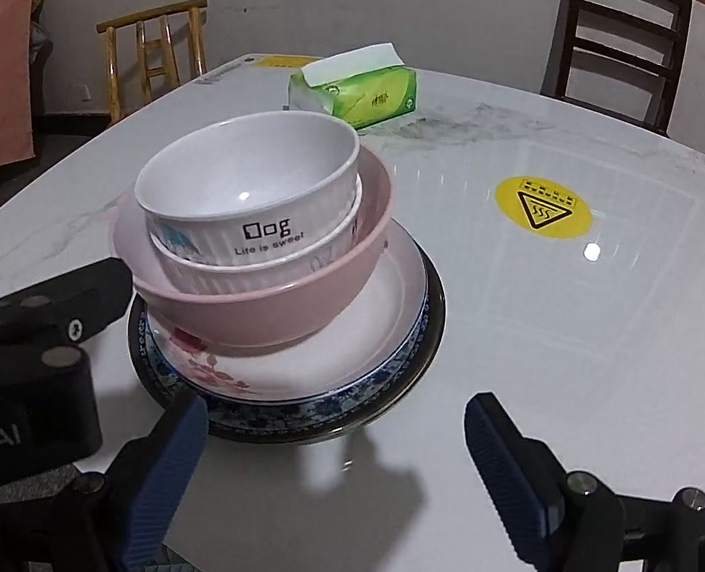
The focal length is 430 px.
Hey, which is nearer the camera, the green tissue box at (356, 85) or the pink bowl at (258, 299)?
Should be the pink bowl.
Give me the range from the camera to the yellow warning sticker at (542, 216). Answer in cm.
Looks like 35.9 centimeters.
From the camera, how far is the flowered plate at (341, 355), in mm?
The depth is 237 millimeters.
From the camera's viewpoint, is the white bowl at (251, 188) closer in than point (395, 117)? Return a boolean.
True
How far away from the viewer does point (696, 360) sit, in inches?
Depth: 9.6 inches.
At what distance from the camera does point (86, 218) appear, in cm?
Depth: 38.2 centimeters.
